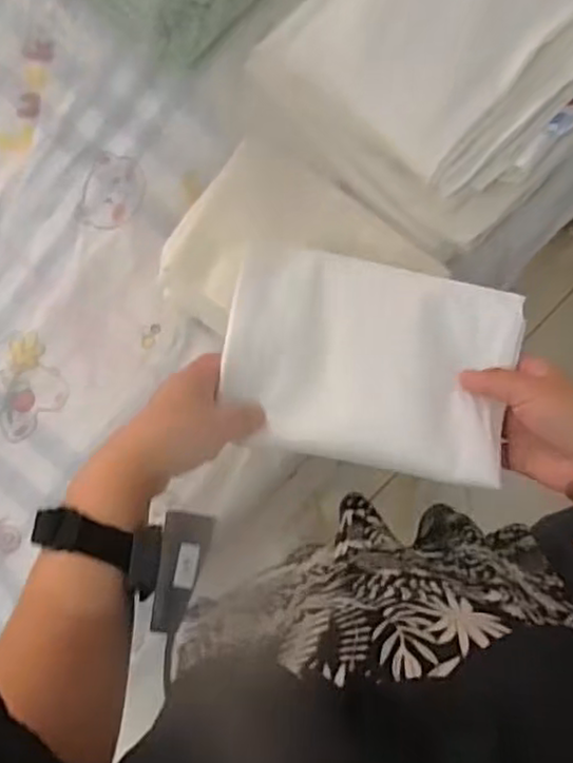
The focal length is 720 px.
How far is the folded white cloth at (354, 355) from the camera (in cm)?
51.3
